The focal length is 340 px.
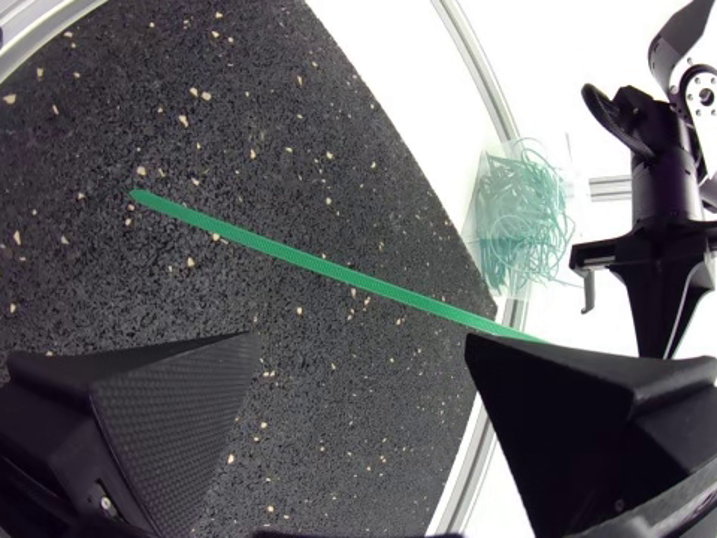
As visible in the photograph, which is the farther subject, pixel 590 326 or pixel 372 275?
pixel 590 326

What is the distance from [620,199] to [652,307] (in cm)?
66.6

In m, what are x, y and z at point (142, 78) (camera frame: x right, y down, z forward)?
(-0.121, -0.103, 0.138)

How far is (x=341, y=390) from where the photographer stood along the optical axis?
0.255m

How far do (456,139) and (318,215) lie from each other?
1.029ft

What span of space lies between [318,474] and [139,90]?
0.288 m

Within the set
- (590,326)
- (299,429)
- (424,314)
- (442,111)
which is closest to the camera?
(299,429)

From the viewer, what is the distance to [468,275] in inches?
17.25

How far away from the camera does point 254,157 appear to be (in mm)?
199

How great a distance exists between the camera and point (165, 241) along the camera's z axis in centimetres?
15.7

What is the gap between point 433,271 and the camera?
36.4 cm

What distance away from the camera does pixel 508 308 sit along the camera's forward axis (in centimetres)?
60.8

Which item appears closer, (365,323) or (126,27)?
(126,27)

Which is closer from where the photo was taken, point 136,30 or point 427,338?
point 136,30

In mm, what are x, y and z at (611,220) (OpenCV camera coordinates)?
(567, -102, 603)

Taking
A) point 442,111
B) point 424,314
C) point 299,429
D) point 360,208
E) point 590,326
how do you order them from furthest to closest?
point 590,326
point 442,111
point 424,314
point 360,208
point 299,429

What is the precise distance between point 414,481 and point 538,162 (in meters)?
0.465

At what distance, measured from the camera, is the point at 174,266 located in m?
0.161

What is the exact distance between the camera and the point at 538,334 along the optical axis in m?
0.584

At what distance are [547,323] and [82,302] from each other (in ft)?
2.254

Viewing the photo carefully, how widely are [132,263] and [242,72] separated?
13.9 cm

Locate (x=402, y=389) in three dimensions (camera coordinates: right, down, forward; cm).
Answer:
(4.3, 11.9, 31.8)

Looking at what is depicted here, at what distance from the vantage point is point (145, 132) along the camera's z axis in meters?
0.145
